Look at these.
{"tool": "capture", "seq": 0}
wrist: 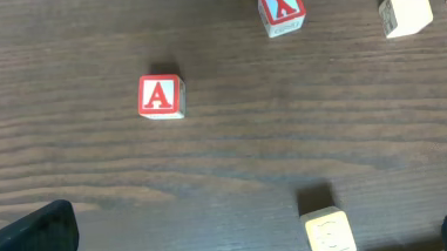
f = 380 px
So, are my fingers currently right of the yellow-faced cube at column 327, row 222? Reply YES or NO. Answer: NO
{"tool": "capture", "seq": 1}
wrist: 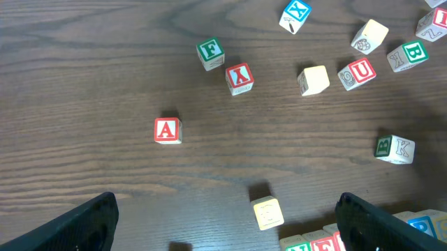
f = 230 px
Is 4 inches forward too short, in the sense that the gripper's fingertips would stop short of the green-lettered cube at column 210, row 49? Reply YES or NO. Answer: YES
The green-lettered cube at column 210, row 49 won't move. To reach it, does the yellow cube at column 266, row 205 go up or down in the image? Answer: up
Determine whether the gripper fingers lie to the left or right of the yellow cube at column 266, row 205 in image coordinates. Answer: left
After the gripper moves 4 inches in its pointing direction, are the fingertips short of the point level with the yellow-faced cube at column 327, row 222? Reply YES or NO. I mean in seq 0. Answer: YES
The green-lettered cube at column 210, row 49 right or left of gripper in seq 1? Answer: left
